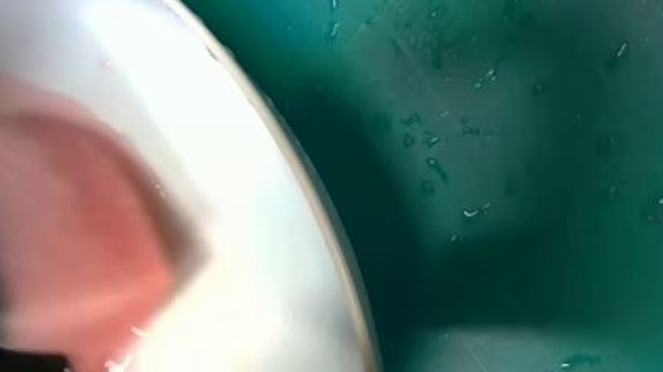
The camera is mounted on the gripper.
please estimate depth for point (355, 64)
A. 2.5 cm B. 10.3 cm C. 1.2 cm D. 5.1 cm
B
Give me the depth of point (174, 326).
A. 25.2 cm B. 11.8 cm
B
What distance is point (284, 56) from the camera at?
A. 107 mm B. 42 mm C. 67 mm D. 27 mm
A
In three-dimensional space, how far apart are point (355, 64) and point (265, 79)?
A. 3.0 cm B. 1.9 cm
B
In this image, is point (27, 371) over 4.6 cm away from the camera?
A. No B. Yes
B
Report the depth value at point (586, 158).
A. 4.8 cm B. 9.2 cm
B
